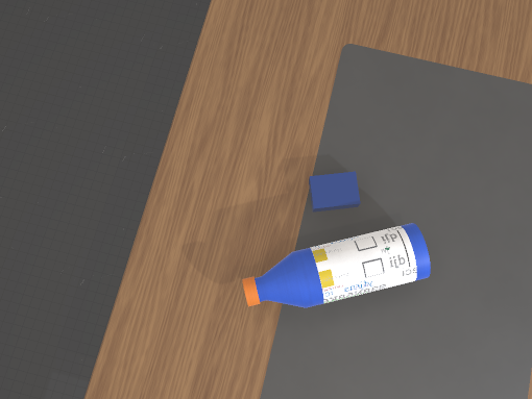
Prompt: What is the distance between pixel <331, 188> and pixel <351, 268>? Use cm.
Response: 10.4cm.

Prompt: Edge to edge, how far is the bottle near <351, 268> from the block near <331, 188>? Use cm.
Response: 3.7cm.

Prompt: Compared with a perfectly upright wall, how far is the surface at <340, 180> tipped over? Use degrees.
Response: 90 deg.

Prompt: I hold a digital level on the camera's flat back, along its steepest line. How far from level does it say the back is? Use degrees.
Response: 12 deg.

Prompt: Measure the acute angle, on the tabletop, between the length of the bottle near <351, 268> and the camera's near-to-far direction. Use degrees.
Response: 81 deg.

